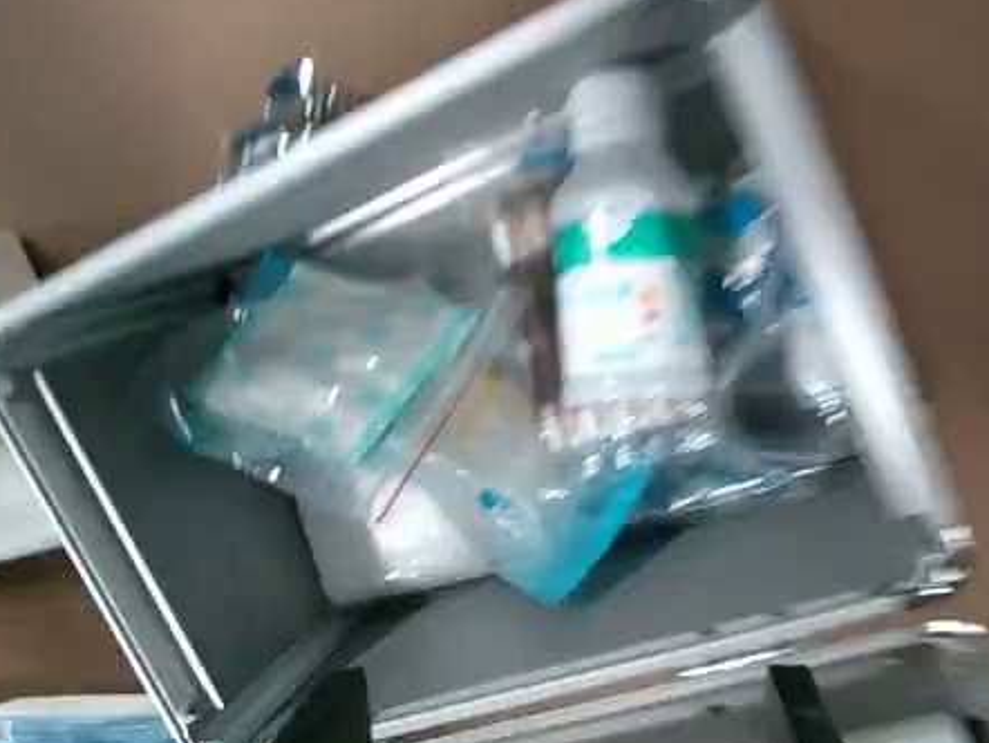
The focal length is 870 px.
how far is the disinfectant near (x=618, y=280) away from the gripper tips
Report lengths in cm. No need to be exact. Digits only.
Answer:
12
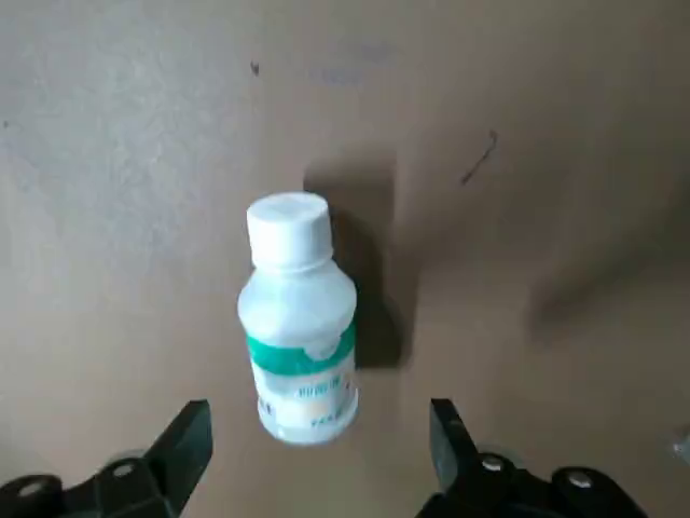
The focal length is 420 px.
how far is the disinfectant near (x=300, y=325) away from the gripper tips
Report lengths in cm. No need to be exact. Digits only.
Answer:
3
